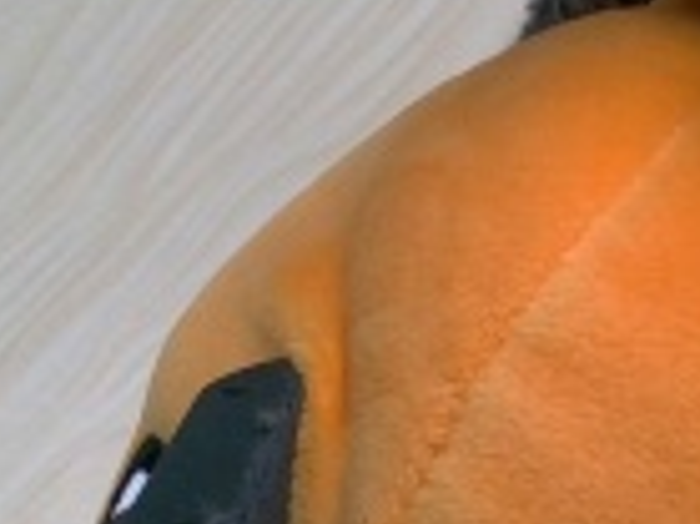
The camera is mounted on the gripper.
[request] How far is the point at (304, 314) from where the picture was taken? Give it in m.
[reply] around 0.095 m
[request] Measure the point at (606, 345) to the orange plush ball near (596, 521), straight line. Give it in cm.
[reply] around 1.3 cm
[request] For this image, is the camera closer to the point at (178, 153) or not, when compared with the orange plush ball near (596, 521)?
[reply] no
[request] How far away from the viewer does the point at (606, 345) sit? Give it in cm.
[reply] around 7.9 cm
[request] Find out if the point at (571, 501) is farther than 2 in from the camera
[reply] yes
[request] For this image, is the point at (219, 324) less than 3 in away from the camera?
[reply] no
